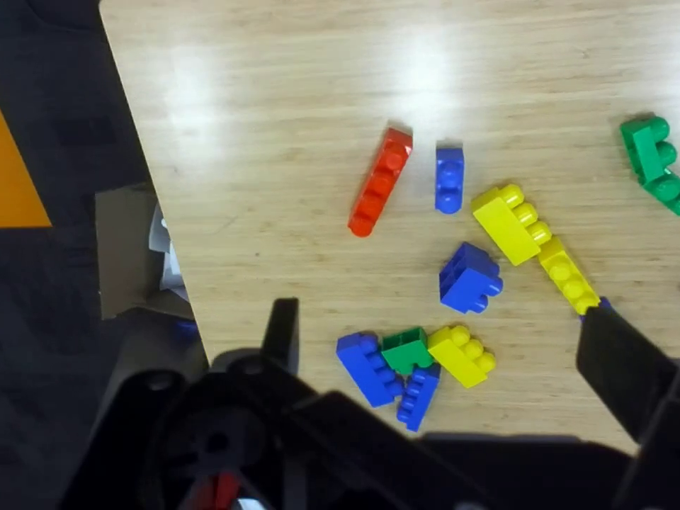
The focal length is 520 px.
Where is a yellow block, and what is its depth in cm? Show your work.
Position in the image: (458, 353)
Edge pixels: (437, 330), (485, 378)
Size in pixels = sqrt((485 - 437)^2 + (378 - 330)^2) = 68 px
Actual size: about 10.3 cm
Depth = focal length * actual size / size in pixels = 520 * 10.3 / 68 = 78.8 cm
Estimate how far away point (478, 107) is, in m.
0.592
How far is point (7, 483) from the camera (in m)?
2.982
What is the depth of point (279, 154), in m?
0.660
